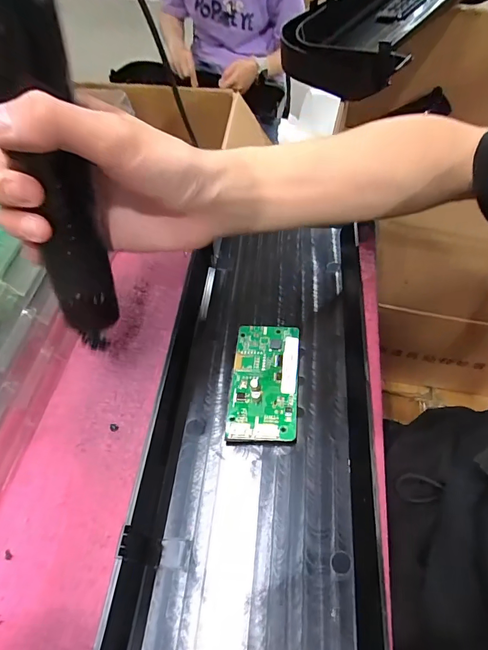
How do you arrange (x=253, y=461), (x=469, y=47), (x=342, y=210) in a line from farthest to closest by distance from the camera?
(x=469, y=47) > (x=342, y=210) > (x=253, y=461)

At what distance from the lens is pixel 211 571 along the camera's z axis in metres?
0.228

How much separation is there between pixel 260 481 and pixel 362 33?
67.3 cm

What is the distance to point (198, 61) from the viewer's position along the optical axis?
4.877 ft

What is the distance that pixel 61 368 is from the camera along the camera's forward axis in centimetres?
32.7

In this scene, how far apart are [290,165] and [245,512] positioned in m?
0.224

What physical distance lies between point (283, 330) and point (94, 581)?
0.204 metres

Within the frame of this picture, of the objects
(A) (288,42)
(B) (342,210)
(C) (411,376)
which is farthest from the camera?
(C) (411,376)

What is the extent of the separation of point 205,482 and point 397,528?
0.274m

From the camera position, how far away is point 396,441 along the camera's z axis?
1.462 ft

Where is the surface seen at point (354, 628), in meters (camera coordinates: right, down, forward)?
(0.062, 0.169, 0.204)

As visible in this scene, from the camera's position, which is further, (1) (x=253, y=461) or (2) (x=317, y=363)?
(2) (x=317, y=363)

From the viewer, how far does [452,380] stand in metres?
0.842

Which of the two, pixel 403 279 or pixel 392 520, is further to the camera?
pixel 403 279

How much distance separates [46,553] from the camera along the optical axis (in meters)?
0.250

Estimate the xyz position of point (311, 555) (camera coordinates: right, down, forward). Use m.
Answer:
(0.041, 0.139, 0.227)

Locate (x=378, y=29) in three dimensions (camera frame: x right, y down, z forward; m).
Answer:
(0.212, -0.449, 0.622)

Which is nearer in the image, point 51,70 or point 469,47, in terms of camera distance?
point 51,70

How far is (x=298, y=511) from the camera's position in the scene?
0.243m

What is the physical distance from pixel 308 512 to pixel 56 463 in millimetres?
173

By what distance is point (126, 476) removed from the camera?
0.894 feet

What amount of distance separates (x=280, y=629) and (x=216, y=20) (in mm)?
1613

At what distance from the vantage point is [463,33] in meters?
0.680
